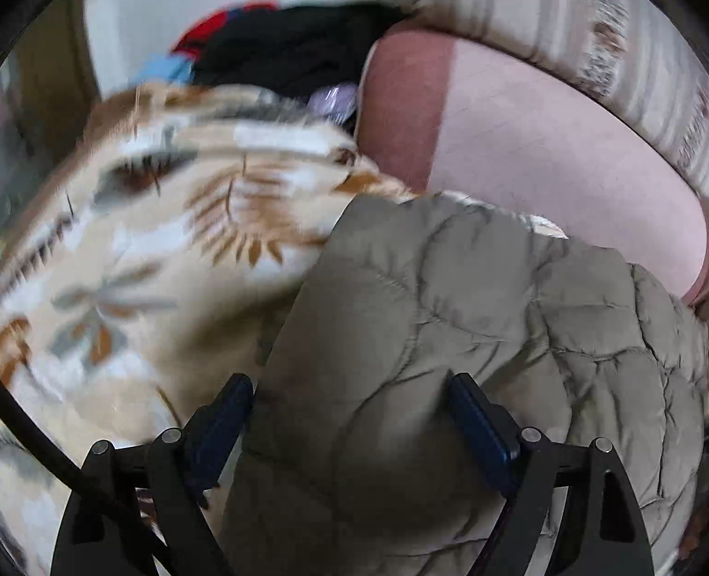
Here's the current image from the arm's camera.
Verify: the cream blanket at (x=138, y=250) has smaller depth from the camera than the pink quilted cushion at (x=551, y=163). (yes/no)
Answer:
yes
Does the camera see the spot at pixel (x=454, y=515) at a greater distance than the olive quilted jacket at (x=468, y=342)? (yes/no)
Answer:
no
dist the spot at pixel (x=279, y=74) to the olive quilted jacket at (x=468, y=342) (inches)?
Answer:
16.0
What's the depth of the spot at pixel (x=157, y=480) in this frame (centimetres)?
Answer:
4.5
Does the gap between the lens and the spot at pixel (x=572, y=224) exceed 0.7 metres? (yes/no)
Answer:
no
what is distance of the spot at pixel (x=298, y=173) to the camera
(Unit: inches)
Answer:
10.9
